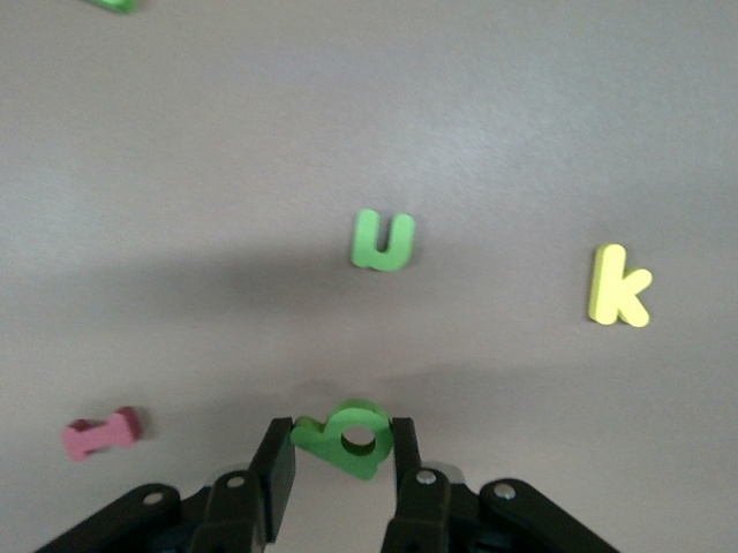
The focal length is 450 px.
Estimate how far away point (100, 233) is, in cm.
19.0
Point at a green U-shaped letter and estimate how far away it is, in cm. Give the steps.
Position in the image: (364, 254)
Endpoints: (355, 237), (412, 245)
Span in pixels = sqrt((412 - 355)^2 + (245 - 237)^2) = 58 px
Real span ≈ 2.3 cm
Depth = focal length * real span / span in pixels = 450 * 2.3 / 58 = 17.8 cm
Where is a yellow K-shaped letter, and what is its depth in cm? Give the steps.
Position in the image: (614, 300)
Endpoints: (618, 316), (624, 249)
Span in pixels = sqrt((624 - 618)^2 + (316 - 249)^2) = 67 px
Real span ≈ 2.8 cm
Depth = focal length * real span / span in pixels = 450 * 2.8 / 67 = 18.8 cm
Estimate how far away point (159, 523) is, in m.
0.10
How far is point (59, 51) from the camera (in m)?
0.18
